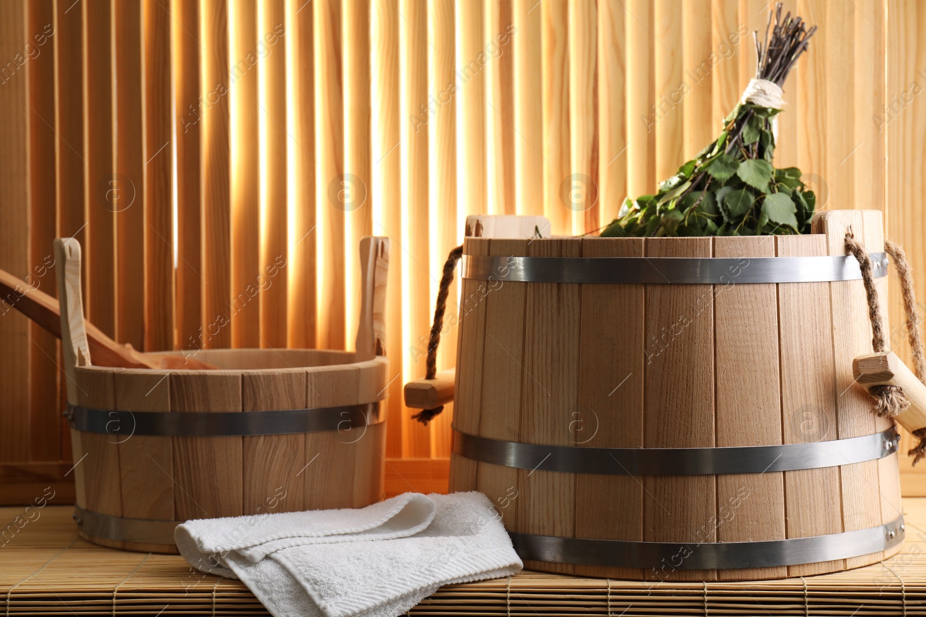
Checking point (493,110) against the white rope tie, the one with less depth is the white rope tie.
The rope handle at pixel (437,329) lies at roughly 1.096 m from the camera.
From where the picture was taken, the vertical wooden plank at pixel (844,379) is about 0.942 m away.
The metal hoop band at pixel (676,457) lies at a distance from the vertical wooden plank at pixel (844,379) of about 0.141 m.
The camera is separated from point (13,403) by 1.206 m.
